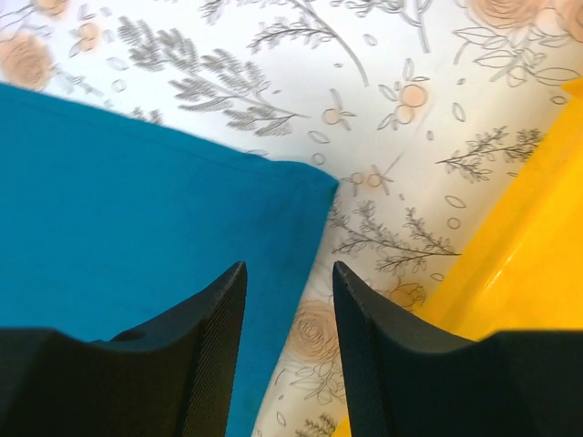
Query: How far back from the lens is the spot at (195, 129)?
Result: Around 19.4 centimetres
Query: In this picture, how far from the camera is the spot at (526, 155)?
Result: Around 17.9 centimetres
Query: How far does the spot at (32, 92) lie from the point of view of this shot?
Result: Around 20.0 centimetres
